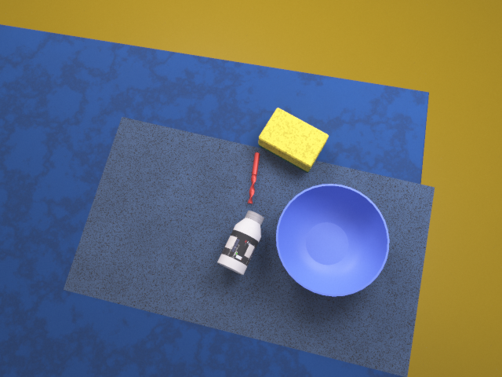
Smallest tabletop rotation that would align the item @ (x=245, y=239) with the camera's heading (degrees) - 27 deg
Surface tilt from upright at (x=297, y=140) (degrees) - 90 deg
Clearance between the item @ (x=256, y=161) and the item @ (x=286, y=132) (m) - 0.013 m
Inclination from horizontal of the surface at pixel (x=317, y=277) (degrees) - 43 deg
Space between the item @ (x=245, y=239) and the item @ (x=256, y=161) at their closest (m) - 0.020 m
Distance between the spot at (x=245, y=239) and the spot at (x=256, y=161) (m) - 0.151 m
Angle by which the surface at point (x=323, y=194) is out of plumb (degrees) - 28 deg
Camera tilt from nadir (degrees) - 15 deg
